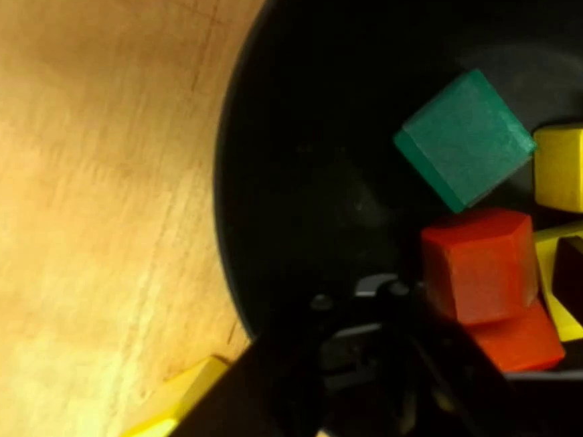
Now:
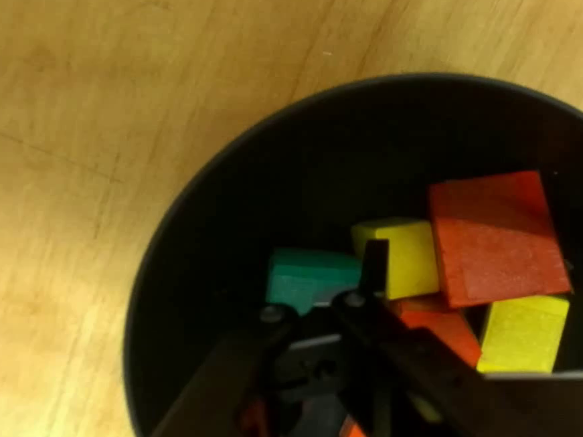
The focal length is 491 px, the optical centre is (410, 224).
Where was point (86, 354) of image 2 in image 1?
[180, 225]
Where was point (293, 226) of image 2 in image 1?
[418, 74]
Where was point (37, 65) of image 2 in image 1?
out of view
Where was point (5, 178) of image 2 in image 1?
[96, 16]
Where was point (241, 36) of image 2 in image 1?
out of view
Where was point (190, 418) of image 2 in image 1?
on the gripper
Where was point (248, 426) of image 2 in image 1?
on the gripper
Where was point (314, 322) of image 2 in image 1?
on the gripper
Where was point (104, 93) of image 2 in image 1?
out of view
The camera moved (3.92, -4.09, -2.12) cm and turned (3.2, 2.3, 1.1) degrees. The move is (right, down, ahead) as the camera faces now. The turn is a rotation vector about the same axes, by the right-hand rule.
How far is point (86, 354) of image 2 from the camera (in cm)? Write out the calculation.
Match in image 1: (180, 225)
Lens distortion: small
Corrected for the turn = (180, 225) rotated by (-3.2, -2.3, -1.1) degrees = (155, 257)
Parallax in y = 257 - 354 = -97 px
Pixels from centre = 257 - 224 = 33 px
Depth = (focal length * move down - pixels from centre * move ahead) / parallax = (491 * (-4.09) - 33 * (-2.12)) / (-97) = (-2008.19 - (-69.96)) / (-97) = -1938.23 / (-97) = 20.0 cm
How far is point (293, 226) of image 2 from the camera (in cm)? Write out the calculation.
Match in image 1: (418, 74)
Lens distortion: small
Corrected for the turn = (418, 74) rotated by (-3.2, -2.3, -1.1) degrees = (396, 104)
Parallax in y = 104 - 226 = -122 px
Pixels from centre = 104 - 224 = -120 px
Depth = (focal length * move down - pixels from centre * move ahead) / parallax = (491 * (-4.09) - (-120) * (-2.12)) / (-122) = (-2008.19 - 254.4) / (-122) = -2262.59 / (-122) = 18.5 cm
